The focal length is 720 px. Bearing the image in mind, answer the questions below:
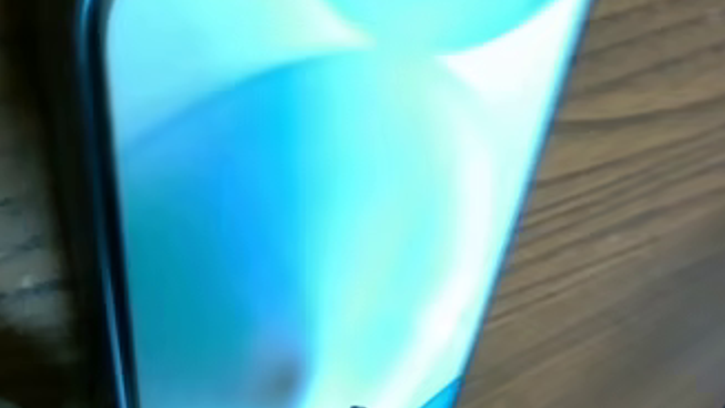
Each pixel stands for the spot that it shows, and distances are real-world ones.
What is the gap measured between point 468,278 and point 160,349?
6.1cm

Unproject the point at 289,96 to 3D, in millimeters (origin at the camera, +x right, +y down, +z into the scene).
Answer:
(-8, -11, 76)

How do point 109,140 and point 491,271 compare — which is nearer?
point 109,140

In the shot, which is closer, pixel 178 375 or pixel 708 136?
pixel 178 375

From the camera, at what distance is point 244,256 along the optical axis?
0.085 metres

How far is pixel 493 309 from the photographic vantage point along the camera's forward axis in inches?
6.50

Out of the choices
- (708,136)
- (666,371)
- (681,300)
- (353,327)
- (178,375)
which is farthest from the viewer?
(666,371)

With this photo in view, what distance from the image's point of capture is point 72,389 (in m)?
0.092

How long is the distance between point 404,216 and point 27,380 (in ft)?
0.182

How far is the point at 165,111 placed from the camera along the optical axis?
6.6 cm

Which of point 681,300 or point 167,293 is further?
point 681,300

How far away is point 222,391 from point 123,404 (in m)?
0.015

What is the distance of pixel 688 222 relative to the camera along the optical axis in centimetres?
21.7

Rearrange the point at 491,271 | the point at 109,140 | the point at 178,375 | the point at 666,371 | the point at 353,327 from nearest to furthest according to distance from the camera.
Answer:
1. the point at 109,140
2. the point at 178,375
3. the point at 353,327
4. the point at 491,271
5. the point at 666,371

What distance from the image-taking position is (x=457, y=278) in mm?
126

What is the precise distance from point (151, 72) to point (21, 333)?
4.0cm

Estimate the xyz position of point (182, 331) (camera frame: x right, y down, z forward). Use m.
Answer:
(-0.022, 0.016, 0.085)

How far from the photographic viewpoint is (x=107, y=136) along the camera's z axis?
0.064m

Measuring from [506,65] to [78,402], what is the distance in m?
0.074

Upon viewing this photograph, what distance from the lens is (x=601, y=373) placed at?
0.249 m

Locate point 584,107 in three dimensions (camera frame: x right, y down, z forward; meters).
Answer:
(0.040, -0.018, 0.141)

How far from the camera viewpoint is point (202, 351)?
0.294 ft
